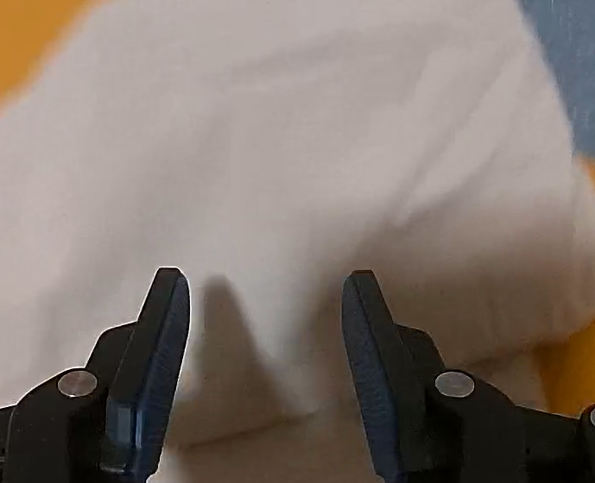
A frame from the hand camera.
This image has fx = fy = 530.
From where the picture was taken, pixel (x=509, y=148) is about 15.6 centimeters away.
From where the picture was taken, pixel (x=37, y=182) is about 17.2 centimeters away.
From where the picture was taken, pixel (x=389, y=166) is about 15.9 centimeters away.
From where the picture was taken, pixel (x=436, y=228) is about 15.6 centimeters away.
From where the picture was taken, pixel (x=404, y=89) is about 16.2 centimeters away.
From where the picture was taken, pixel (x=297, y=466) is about 15.7 centimeters away.
